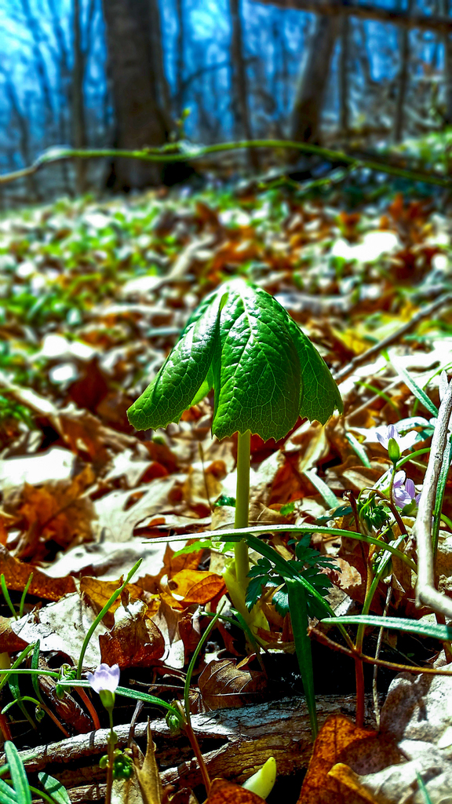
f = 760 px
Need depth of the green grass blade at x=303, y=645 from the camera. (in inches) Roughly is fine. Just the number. 11
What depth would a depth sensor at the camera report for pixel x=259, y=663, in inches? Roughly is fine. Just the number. 13
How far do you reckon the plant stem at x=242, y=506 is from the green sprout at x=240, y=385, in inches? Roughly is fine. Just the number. 2
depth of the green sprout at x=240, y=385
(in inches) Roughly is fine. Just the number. 12
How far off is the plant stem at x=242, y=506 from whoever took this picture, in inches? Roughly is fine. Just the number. 13
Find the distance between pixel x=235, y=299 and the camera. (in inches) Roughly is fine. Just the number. 13
